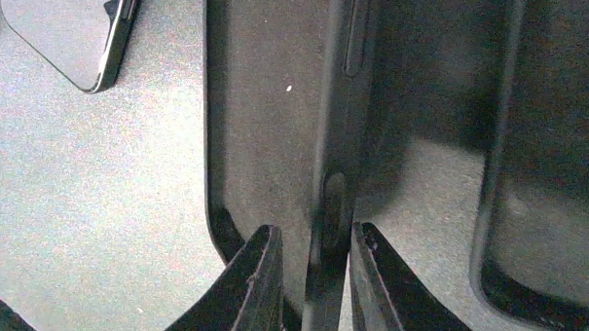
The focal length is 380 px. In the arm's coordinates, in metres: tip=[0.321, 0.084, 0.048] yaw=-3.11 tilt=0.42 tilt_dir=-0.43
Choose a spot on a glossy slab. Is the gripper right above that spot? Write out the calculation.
Glossy slab: pixel (552, 120)
Going straight down, the gripper lands at: (315, 242)
Error right in the image ≈ 0.054 m
Error up in the image ≈ 0.027 m
Image right, in the arm's axes = (cos(yaw), sin(yaw)) = (cos(-3.11), sin(-3.11)) = (-1.000, -0.032)
Image up, in the arm's axes = (-sin(yaw), cos(yaw)) = (0.032, -1.000)
Move = error right × image right + error up × image up = 0.054 × (-1.000, -0.032) + 0.027 × (0.032, -1.000) = (-0.053, -0.029) m
New position = tip + move = (0.321, 0.084) + (-0.053, -0.029) = (0.268, 0.055) m
Distance to move = √((-0.053)² + (-0.029)²) = 0.060 m
Lined up (within 0.02 m)? 0.060 ≥ 0.02, so no
